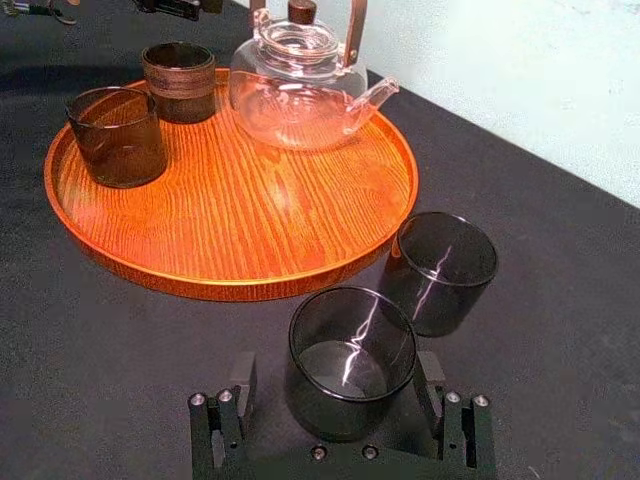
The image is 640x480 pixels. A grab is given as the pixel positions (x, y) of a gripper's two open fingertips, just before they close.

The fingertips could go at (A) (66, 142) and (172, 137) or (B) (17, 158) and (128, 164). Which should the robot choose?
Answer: A

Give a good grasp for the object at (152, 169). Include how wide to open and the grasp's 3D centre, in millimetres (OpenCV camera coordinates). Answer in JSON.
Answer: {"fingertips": [[63, 147], [174, 130]], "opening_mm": 87, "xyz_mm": [-169, -90, 329]}

